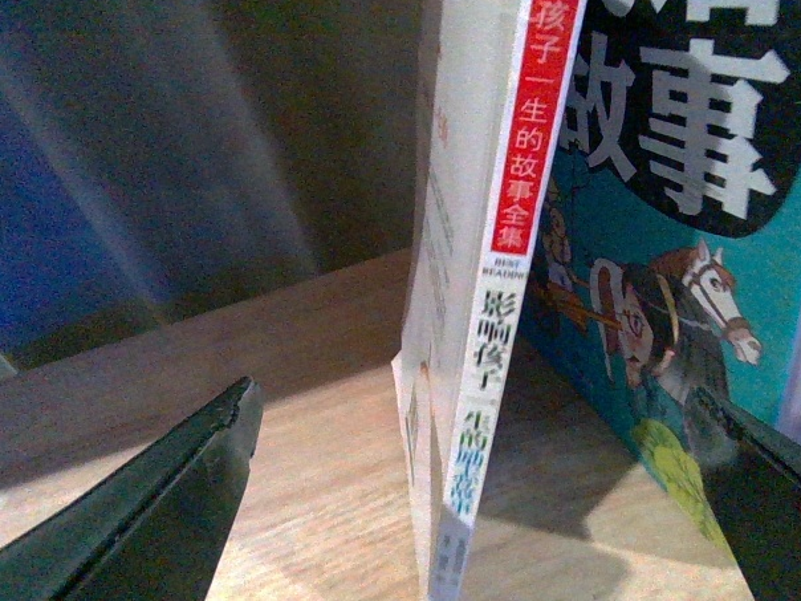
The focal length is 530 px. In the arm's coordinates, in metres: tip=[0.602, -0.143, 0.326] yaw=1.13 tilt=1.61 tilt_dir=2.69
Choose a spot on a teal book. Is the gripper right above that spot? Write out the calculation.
Teal book: pixel (691, 268)
Spot straight below the gripper: (470, 401)
Offset right in the picture: about 0.060 m
Offset up in the picture: about 0.043 m
Picture right, in the arm's axes = (cos(yaw), sin(yaw)) = (cos(1.13), sin(1.13)) = (0.427, 0.904)
Picture up, in the arm's axes = (-sin(yaw), cos(yaw)) = (-0.904, 0.427)
Move = offset right * picture right + offset up * picture up = 0.060 * (0.427, 0.904) + 0.043 * (-0.904, 0.427) = (-0.013, 0.073) m
New position = tip + move = (0.602, -0.143) + (-0.013, 0.073) = (0.589, -0.070) m
Distance to move = sqrt((-0.013)^2 + 0.073^2) = 0.074 m
Lined up (within 0.02 m)? 0.074 >= 0.02, so no
